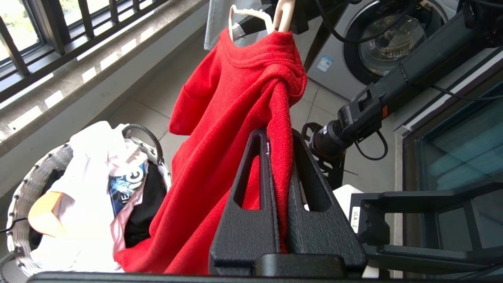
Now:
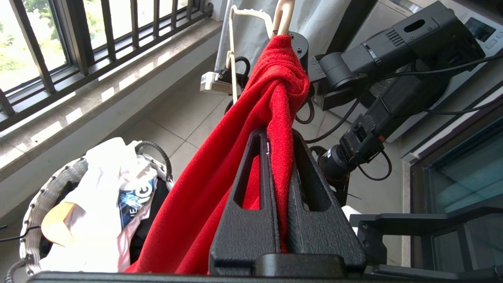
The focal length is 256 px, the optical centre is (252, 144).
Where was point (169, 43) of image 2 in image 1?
[152, 17]
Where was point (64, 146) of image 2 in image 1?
[46, 133]
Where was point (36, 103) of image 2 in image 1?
[9, 87]
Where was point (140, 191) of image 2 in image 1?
[131, 176]
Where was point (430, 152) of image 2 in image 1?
[422, 124]
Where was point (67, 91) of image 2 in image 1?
[43, 73]
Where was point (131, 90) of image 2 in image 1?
[113, 70]
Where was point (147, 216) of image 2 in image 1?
[140, 201]
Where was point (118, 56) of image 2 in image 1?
[96, 33]
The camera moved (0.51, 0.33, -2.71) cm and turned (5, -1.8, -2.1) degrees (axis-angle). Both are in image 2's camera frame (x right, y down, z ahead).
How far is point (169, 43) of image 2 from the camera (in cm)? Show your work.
In image 1: (152, 17)
Lens distortion: small
Corrected for the turn = (152, 17) rotated by (-5, 1.8, 2.1) degrees = (169, 42)
Disparity in y = 42 - 43 = -1 px, too small to triangulate
Estimated depth ≈ 127.1 cm
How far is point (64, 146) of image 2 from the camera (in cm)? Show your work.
In image 1: (46, 133)
Lens distortion: small
Corrected for the turn = (46, 133) rotated by (-5, 1.8, 2.1) degrees = (59, 148)
Disparity in x = 59 - 64 = -5 px, too small to triangulate
Estimated depth ≈ 86.4 cm
